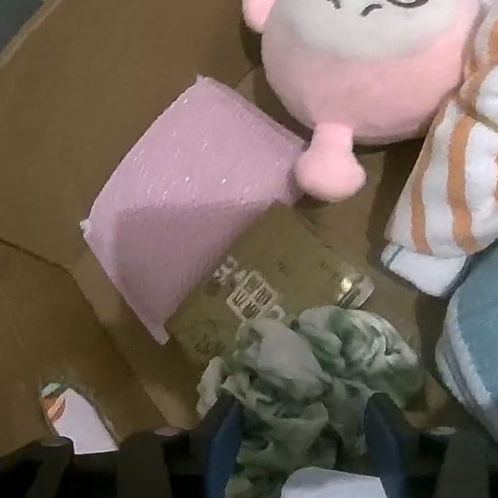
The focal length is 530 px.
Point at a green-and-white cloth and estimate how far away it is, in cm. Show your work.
Position in the image: (303, 376)
Opposite edges: (239, 329), (344, 462)
Apparent span = √((344 - 239)² + (462 - 329)²) = 169 px
Real span ≈ 5.8 cm
Depth = focal length · real span / apparent span = 530 · 5.8 / 169 = 18.2 cm
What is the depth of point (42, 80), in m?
0.20
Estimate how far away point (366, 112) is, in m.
0.19
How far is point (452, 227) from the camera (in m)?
0.18
